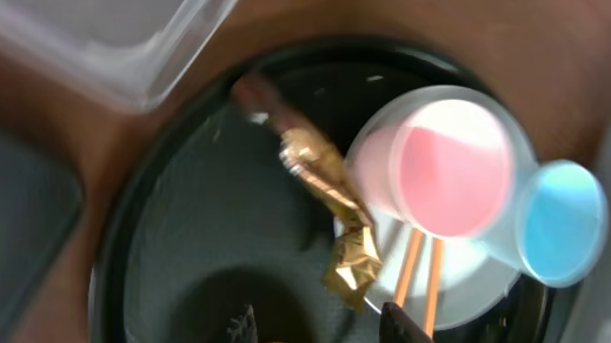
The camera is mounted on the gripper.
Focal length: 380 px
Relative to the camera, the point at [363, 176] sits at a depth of 23.9 cm.
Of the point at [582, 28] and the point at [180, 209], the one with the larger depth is the point at [582, 28].
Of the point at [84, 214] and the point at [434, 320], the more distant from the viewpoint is the point at [434, 320].
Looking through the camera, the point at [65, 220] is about 22.5 cm away.
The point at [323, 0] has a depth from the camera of 27.8 cm.
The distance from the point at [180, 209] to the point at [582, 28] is 40.3 cm.
